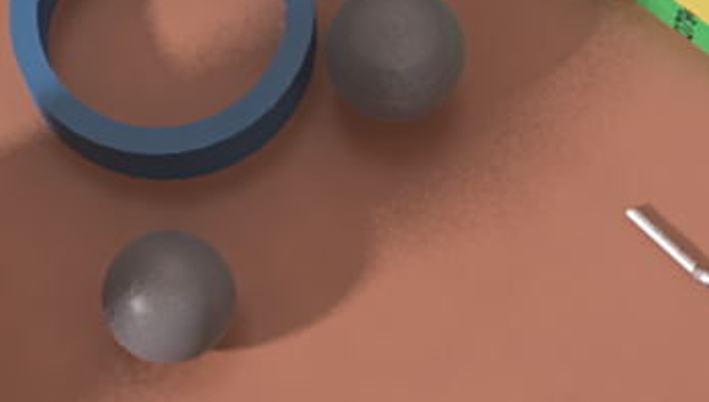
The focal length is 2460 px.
From the viewpoint of this photo, point (137, 147) is 73.7 cm away.
The vector from point (438, 64) to point (111, 311) has a length of 12.1 cm.
Along the camera's viewing axis, point (438, 64) is 73.1 cm out.
